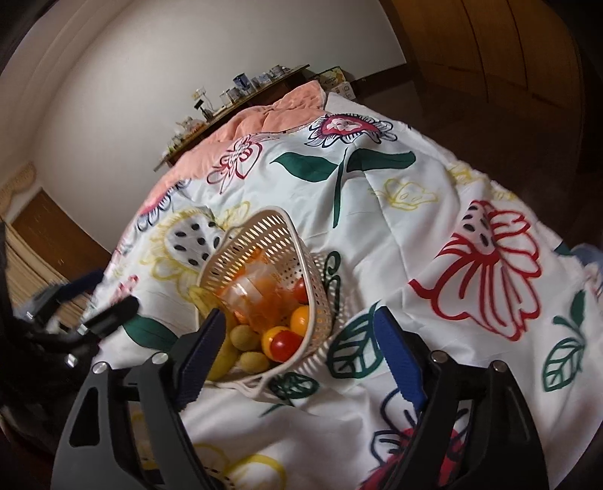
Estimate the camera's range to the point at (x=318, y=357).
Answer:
approx. 16.7cm
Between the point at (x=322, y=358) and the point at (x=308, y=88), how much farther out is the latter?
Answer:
approx. 88.7cm
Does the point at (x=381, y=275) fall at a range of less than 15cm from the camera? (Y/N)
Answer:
N
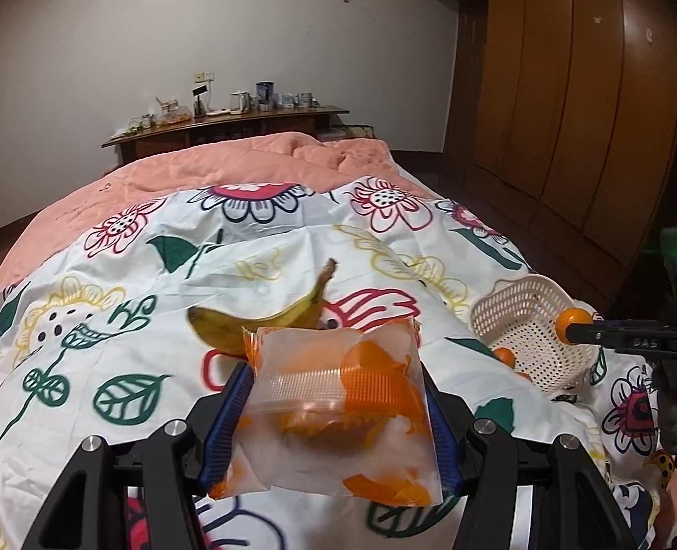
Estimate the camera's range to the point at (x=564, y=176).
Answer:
approx. 144.3cm
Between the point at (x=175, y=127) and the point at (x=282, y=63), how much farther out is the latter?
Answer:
approx. 34.1cm
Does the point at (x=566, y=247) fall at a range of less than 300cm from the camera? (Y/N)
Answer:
Y
